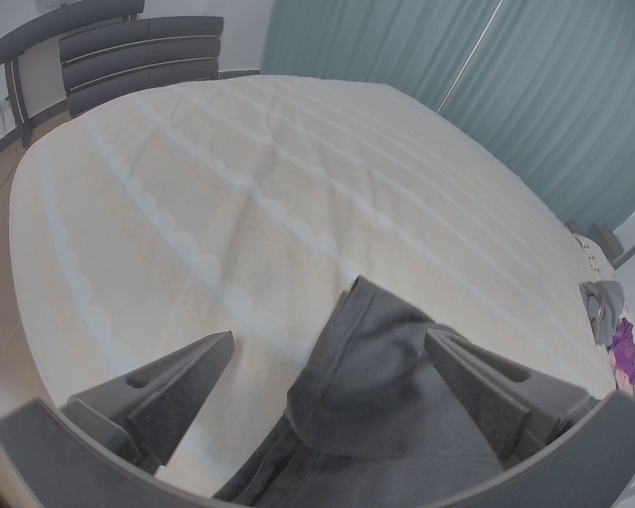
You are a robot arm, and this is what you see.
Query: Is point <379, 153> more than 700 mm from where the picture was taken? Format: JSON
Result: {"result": false}
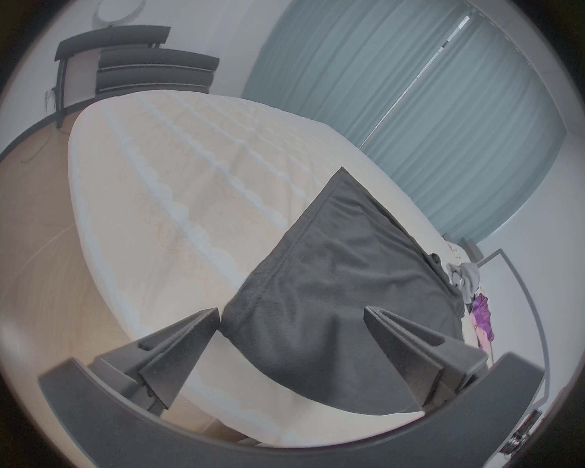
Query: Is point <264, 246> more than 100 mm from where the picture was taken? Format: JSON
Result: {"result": true}
